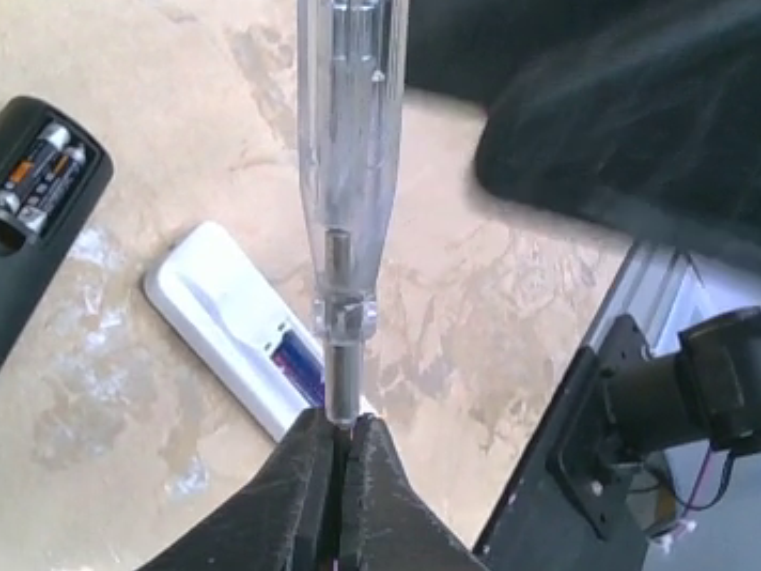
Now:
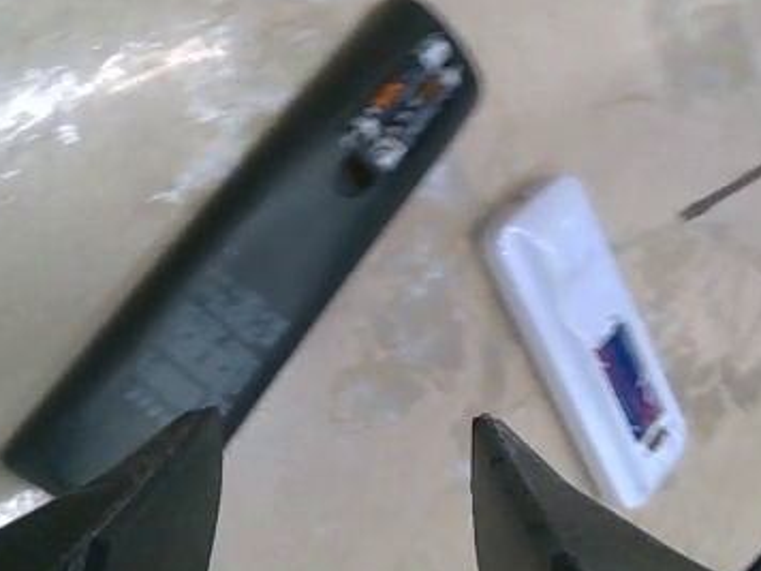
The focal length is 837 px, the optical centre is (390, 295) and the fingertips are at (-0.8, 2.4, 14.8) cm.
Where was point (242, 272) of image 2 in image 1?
out of view
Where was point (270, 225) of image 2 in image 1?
out of view
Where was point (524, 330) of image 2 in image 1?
[205, 355]
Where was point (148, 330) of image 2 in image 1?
out of view
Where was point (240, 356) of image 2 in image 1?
out of view
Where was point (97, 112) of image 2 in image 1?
out of view
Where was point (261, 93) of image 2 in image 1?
out of view
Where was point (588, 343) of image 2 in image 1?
[263, 351]
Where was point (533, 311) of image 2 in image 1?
[207, 334]
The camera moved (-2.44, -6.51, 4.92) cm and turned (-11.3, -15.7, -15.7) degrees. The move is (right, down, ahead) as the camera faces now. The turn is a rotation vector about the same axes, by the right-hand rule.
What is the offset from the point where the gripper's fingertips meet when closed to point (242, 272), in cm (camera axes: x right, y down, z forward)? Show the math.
Match in image 1: out of view, so can't triangulate
Estimated depth ≈ 22.8 cm
Right of the camera = (x - centre x) * depth / focal length = (242 - 390) * 22.8 / 837 = -4.0 cm
Down from the camera = (y - centre y) * depth / focal length = (272 - 295) * 22.8 / 837 = -0.6 cm
Offset = (right, down, depth) - fingertips = (-4.0, -0.6, 22.8) - (-0.8, 2.4, 14.8) = (-3.2, -3.0, 8.0) cm
Between the fingers? no
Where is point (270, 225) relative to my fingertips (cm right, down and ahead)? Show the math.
Match in image 1: out of view, so can't triangulate
Estimated depth ≈ 23.2 cm
Right of the camera = (x - centre x) * depth / focal length = (270 - 390) * 23.2 / 837 = -3.3 cm
Down from the camera = (y - centre y) * depth / focal length = (225 - 295) * 23.2 / 837 = -1.9 cm
Offset = (right, down, depth) - fingertips = (-3.3, -1.9, 23.2) - (-0.8, 2.4, 14.8) = (-2.5, -4.3, 8.4) cm
Between the fingers? no
